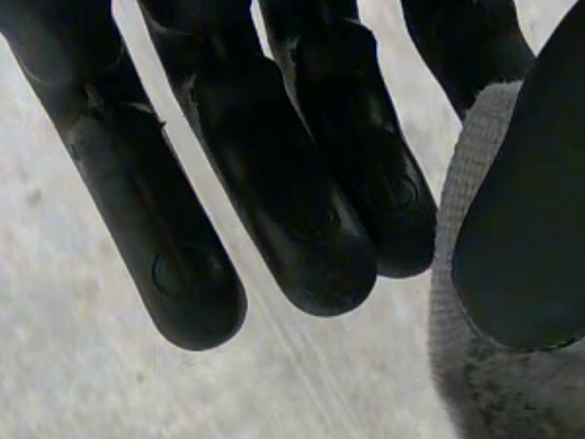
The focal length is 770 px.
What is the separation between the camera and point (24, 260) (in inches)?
26.36

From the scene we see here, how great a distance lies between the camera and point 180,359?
0.680 meters

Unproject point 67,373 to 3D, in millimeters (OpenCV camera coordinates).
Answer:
(-184, 129, 658)

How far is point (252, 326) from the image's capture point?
2.301 feet

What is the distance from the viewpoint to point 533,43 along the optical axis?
0.835 metres

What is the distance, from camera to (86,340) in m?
0.667

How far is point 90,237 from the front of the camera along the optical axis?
0.686 meters

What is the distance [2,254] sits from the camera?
66.7 centimetres

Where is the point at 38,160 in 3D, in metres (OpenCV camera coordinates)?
(-0.208, -0.046, 0.688)

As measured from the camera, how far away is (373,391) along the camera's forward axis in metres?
0.714

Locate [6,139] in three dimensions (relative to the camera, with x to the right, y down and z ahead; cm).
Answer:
(-23.0, -6.2, 68.6)

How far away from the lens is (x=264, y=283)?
71.1 centimetres
